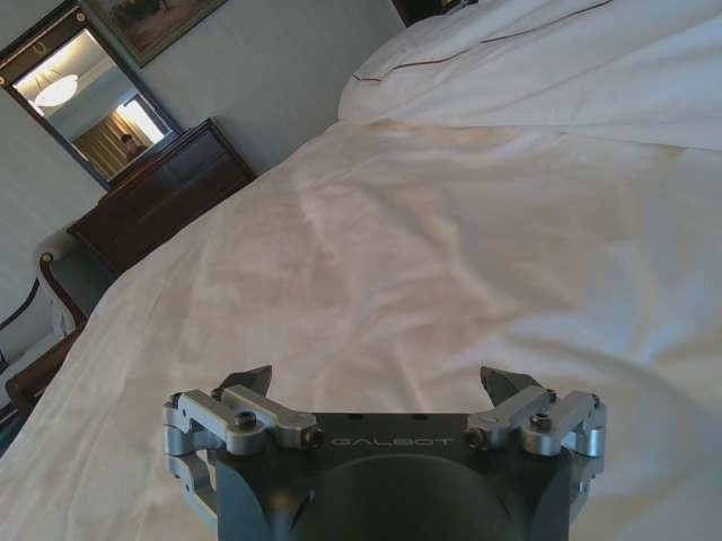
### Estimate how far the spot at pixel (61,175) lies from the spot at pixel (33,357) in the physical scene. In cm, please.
124

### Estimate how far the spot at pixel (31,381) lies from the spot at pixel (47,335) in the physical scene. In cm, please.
181

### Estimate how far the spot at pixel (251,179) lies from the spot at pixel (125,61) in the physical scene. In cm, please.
113

